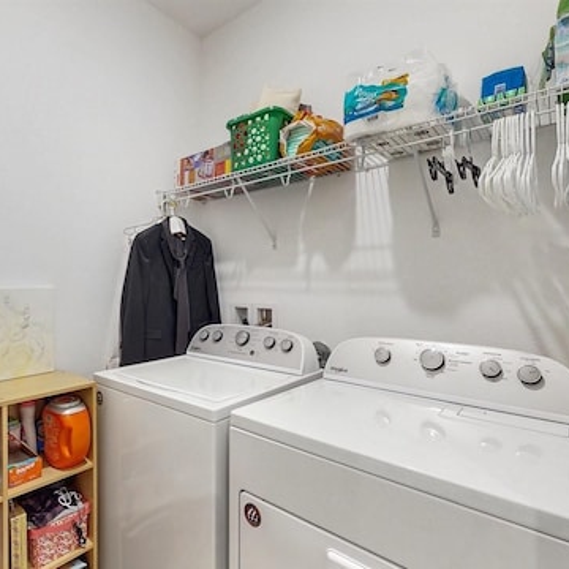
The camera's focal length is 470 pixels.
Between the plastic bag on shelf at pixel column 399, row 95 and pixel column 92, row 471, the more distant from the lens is pixel column 92, row 471.
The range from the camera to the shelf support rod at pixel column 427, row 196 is 1.6 metres.
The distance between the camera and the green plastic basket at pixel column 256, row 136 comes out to 1.8 metres.
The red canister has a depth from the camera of 1.6 metres.
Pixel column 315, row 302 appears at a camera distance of 1.9 metres.
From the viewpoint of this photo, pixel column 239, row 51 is 2.3 metres away.
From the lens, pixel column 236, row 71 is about 2.3 metres away.
